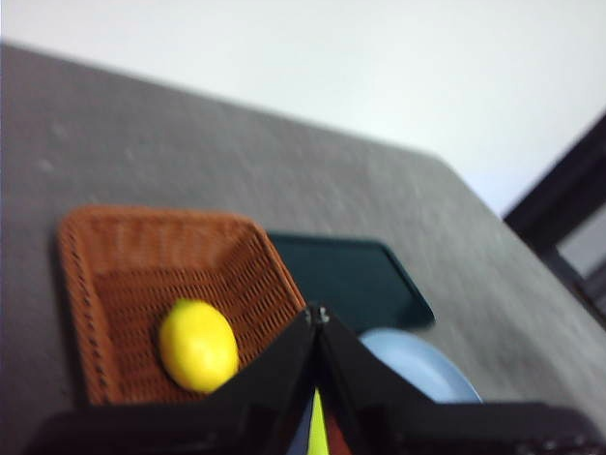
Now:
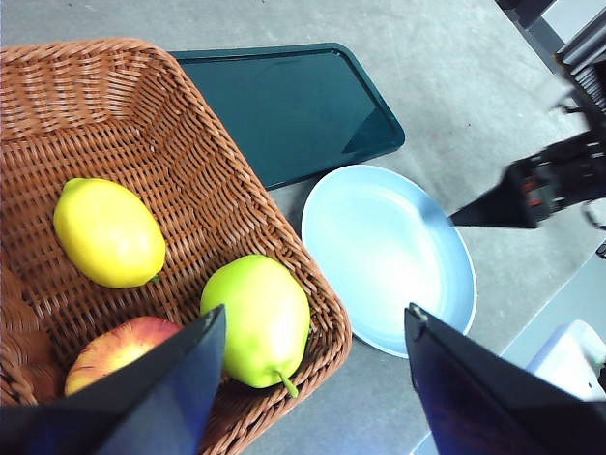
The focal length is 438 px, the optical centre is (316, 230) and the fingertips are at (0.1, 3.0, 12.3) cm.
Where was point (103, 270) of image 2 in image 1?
[192, 371]
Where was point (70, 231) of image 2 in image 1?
[175, 336]
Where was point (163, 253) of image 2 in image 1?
[236, 367]
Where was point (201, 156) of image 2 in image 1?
[272, 301]
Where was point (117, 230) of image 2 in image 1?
[209, 341]
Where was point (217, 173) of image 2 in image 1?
[283, 315]
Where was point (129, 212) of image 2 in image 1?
[220, 329]
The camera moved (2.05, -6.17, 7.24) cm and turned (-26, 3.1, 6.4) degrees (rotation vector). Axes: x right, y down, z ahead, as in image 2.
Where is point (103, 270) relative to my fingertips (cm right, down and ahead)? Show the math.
In image 1: (192, 371)
Lens distortion: small
Corrected for the turn = (192, 371) rotated by (26, -3.1, -6.4) degrees = (177, 182)
Disparity in y = 182 − 270 = -88 px
Pixels from centre = 182 − 230 = -48 px
Depth = (focal length × move down − pixels from centre × move ahead) / disparity = (438 × (-6.17) − (-48) × 7.24) / (-88) = (-2702.46 − (-347.52)) / (-88) = -2354.94 / (-88) = 26.8 cm
Right of the camera = (x − centre x) × depth / focal length = (103 − 316) × 26.8 / 438 = -13.0 cm
Down from the camera = (y − centre y) × depth / focal length = (270 − 230) × 26.8 / 438 = 2.4 cm
Offset = (right, down, depth) − fingertips = (-13.0, 2.4, 26.8) − (0.1, 3.0, 12.3) = (-13.1, -0.6, 14.5) cm
Between the fingers? no
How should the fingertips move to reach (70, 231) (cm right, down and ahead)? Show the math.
In image 1: (175, 336)
Lens distortion: small
Corrected for the turn = (175, 336) rotated by (26, -3.1, -6.4) degrees = (152, 151)
Disparity in x = 152 − 70 = 82 px
Pixels from centre = 152 − 316 = -164 px
Depth = (focal length × move right − pixels from centre × move ahead) / disparity = (438 × 2.05 − (-164) × 7.24) / 82 = (897.9 − (-1187.36)) / 82 = 2085.26 / 82 = 25.4 cm
Right of the camera = (x − centre x) × depth / focal length = (70 − 316) × 25.4 / 438 = -14.3 cm
Down from the camera = (y − centre y) × depth / focal length = (231 − 230) × 25.4 / 438 = 0.1 cm
Offset = (right, down, depth) − fingertips = (-14.3, 0.1, 25.4) − (0.1, 3.0, 12.3) = (-14.4, -2.9, 13.1) cm
Between the fingers? no
